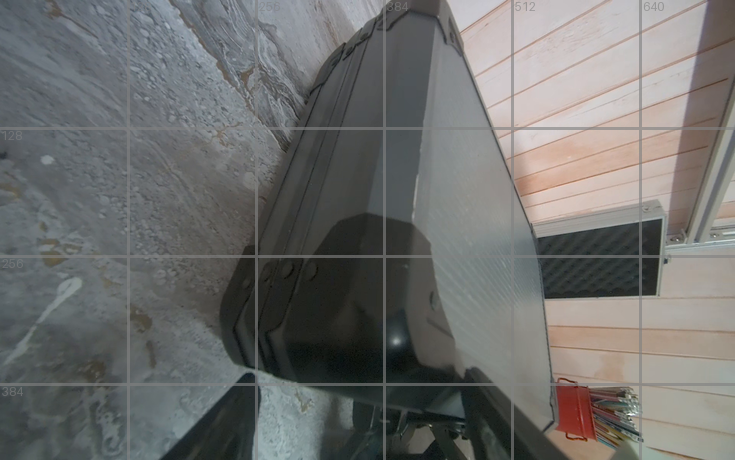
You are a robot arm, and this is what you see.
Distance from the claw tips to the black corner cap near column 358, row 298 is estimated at 4.2cm.
